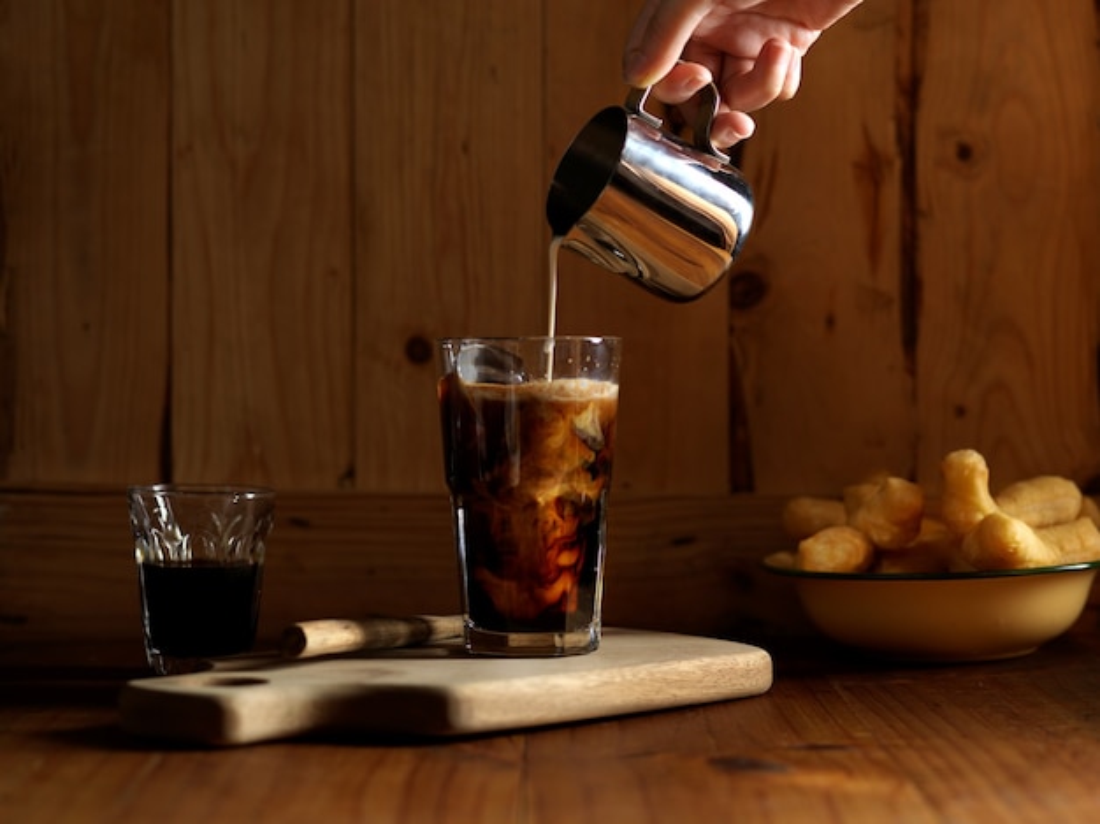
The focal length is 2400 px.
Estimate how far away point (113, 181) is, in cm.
138.8
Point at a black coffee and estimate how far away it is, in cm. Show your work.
Position in the image: (201, 608)
Edge pixels: (143, 607), (259, 608)
Span in the image = sqrt((259 - 143)^2 + (608 - 607)^2) = 116 px
Physical span: about 5.6 cm
Depth = focal length * physical span / span in the image = 2400 * 5.6 / 116 = 115.9 cm
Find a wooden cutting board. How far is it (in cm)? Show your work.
Position in the image: (441, 687)
Edge pixels: (120, 708), (768, 666)
Span in the image = sqrt((768 - 120)^2 + (708 - 666)^2) = 649 px
Physical span: about 28.7 cm
Depth = focal length * physical span / span in the image = 2400 * 28.7 / 649 = 106.1 cm
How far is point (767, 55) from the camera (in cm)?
125.9
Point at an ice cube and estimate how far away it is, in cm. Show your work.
Position in the image: (489, 364)
Edge pixels: (459, 359), (526, 373)
Span in the image = sqrt((526 - 459)^2 + (373 - 359)^2) = 68 px
Physical span: about 3.3 cm
Depth = focal length * physical span / span in the image = 2400 * 3.3 / 68 = 116.5 cm
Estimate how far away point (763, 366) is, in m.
1.400
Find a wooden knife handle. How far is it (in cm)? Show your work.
Position in the image: (366, 635)
Edge pixels: (280, 642), (461, 626)
Span in the image = sqrt((461 - 280)^2 + (642 - 626)^2) = 182 px
Physical span: about 8.6 cm
Depth = focal length * physical span / span in the image = 2400 * 8.6 / 182 = 113.4 cm
